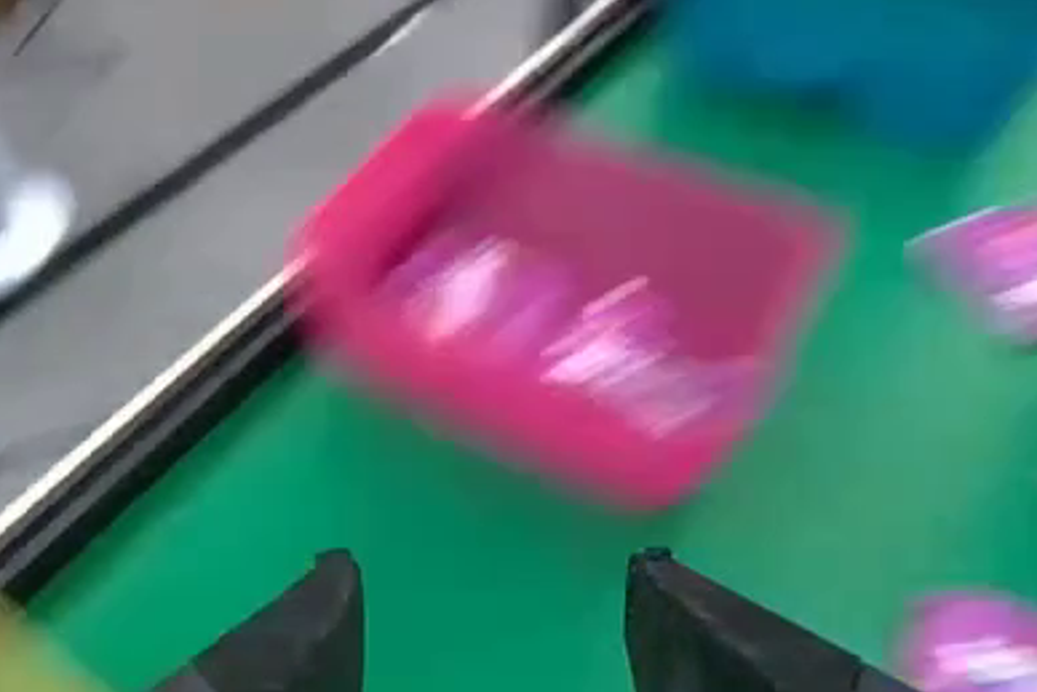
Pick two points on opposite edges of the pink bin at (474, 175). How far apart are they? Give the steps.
True span ≈ 13.6 cm
Edges: (480, 438), (607, 144)
Apparent span = √((607 − 480)² + (438 − 144)²) = 320 px
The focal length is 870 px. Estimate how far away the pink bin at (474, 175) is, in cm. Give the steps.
Depth = focal length × true span / apparent span = 870 × 13.6 / 320 = 37.0 cm
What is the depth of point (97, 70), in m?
2.046
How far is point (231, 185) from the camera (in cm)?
174.1
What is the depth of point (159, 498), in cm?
35.4
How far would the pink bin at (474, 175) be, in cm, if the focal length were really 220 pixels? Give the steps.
Depth = focal length × true span / apparent span = 220 × 13.6 / 320 = 9.3 cm
